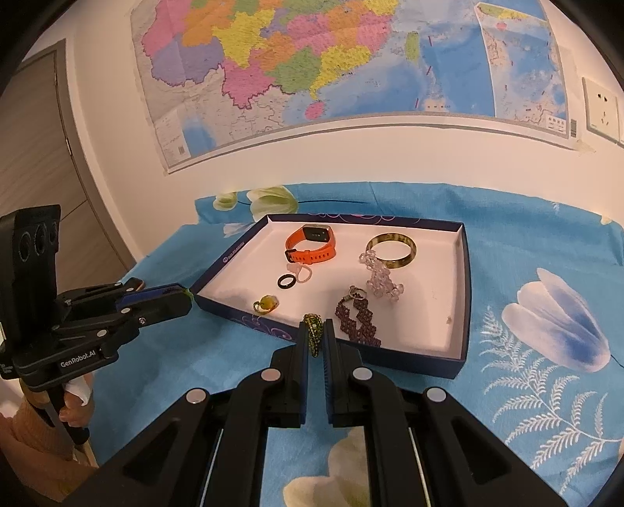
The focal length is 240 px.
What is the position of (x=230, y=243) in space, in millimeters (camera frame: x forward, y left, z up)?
(399, 144, 47)

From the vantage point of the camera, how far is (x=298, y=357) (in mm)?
88

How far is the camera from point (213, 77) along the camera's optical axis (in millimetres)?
329

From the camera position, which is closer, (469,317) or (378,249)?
(469,317)

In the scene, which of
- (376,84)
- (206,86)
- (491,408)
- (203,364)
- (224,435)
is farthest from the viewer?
(206,86)

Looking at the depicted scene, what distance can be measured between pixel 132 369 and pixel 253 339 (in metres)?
0.178

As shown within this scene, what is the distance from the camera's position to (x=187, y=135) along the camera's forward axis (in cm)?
45.6

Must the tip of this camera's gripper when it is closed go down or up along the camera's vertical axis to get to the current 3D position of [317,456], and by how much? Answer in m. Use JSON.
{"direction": "down", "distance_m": 0.094}

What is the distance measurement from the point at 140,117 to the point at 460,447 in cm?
87.7

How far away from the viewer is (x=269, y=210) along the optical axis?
467mm

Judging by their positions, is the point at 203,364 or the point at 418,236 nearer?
the point at 203,364

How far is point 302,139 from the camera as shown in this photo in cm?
36.6

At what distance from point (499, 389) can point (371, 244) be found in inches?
8.62

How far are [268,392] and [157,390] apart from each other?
21.5cm

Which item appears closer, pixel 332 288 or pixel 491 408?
pixel 491 408

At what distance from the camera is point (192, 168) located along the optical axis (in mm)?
523

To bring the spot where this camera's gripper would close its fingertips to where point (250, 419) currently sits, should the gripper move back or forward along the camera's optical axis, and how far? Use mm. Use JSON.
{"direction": "back", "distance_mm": 72}

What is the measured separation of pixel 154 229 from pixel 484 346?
3.625 feet

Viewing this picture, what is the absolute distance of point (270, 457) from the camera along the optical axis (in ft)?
0.441

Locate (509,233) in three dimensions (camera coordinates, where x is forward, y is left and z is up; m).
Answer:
(0.253, -0.279, 0.052)

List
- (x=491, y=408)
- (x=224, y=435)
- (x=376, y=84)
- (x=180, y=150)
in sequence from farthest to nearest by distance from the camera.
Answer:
1. (x=180, y=150)
2. (x=376, y=84)
3. (x=491, y=408)
4. (x=224, y=435)

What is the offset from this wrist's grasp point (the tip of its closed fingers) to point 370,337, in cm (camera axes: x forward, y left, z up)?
(6.9, -4.8, -2.2)

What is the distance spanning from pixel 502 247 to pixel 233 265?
0.365m

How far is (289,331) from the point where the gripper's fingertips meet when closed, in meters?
0.076

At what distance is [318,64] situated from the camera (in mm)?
261

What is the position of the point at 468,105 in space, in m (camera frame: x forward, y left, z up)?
(0.215, -0.211, 0.224)

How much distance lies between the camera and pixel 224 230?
45.2cm
